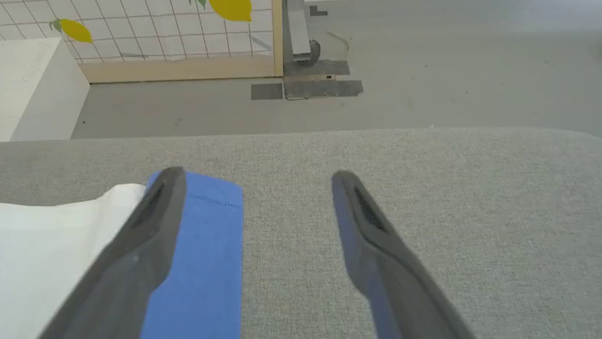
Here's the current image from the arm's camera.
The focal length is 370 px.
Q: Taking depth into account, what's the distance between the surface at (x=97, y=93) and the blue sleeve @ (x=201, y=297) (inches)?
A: My estimate is 30.9 inches.
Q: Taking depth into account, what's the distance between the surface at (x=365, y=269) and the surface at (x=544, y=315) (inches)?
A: My estimate is 8.8 inches.
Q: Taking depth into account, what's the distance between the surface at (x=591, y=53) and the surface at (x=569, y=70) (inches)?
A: My estimate is 3.8 inches.
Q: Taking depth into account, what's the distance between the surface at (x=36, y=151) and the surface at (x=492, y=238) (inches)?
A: My estimate is 14.9 inches.
